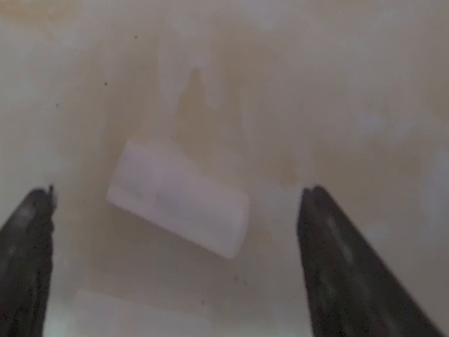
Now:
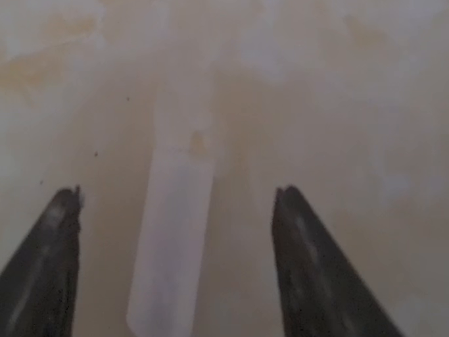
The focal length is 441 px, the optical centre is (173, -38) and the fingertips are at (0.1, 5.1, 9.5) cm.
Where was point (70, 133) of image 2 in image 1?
[83, 64]
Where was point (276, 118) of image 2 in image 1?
[267, 61]
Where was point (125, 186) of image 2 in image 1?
[130, 111]
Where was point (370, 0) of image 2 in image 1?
out of view
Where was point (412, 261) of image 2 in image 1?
[383, 193]
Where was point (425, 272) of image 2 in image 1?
[395, 204]
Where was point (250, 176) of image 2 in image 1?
[242, 109]
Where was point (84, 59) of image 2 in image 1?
[98, 1]
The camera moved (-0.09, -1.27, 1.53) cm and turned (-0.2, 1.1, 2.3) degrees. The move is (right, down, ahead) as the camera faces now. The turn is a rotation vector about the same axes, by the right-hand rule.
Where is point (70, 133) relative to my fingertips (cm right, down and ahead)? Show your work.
Match in image 1: (83, 64)
Lens distortion: small
Without the rotation = (83, 64) rotated by (0.2, -1.1, -2.3) degrees = (78, 66)
Parallax in y = 66 - 133 = -67 px
Pixels from centre = 66 - (-38) = 104 px
Depth = (focal length · move down - pixels from centre · move ahead) / parallax = (441 · (-1.27) - 104 · 1.53) / (-67) = (-560.07 - 159.12) / (-67) = -719.19 / (-67) = 10.7 cm
Right of the camera ≈ -2.5 cm
Down from the camera ≈ 3.9 cm
Offset = (right, down, depth) - fingertips = (-2.5, 3.9, 10.7) - (0.1, 5.1, 9.5) = (-2.6, -1.2, 1.2) cm
Between the fingers? no
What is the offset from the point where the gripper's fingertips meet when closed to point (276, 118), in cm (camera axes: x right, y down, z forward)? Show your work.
Match in image 1: (267, 61)
Lens distortion: small
Without the rotation = (267, 61) rotated by (0.2, -1.1, -2.3) degrees = (262, 55)
Parallax in y = 55 - 118 = -63 px
Pixels from centre = 55 - (-38) = 93 px
Depth = (focal length · move down - pixels from centre · move ahead) / parallax = (441 · (-1.27) - 93 · 1.53) / (-63) = (-560.07 - 142.29) / (-63) = -702.36 / (-63) = 11.1 cm
Right of the camera ≈ 2.6 cm
Down from the camera ≈ 3.7 cm
Offset = (right, down, depth) - fingertips = (2.6, 3.7, 11.1) - (0.1, 5.1, 9.5) = (2.5, -1.4, 1.6) cm
Between the fingers? no
